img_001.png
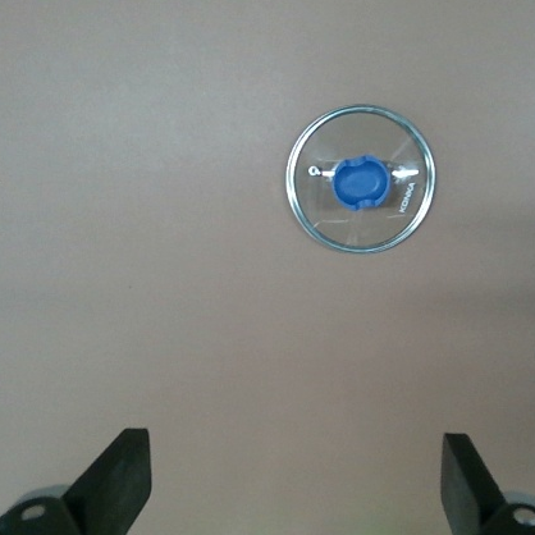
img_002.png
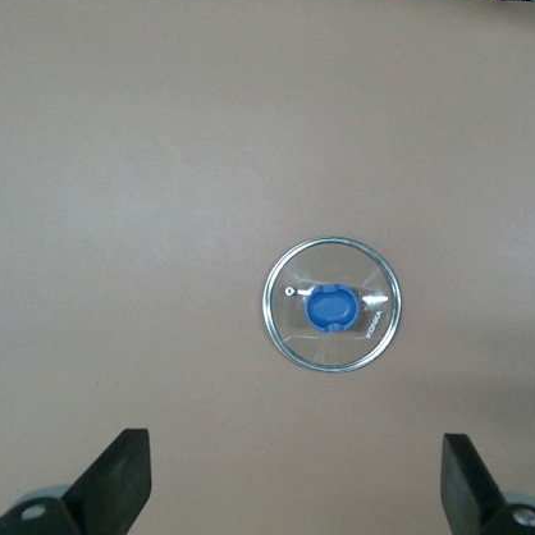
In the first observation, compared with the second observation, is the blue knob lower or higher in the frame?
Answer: higher
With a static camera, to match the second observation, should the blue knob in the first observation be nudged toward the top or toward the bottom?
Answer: toward the bottom
